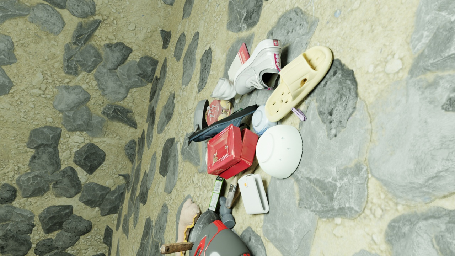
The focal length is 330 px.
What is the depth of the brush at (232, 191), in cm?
106.6
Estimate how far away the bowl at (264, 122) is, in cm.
102.5
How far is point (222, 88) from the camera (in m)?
1.238
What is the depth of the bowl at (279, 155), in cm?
90.5
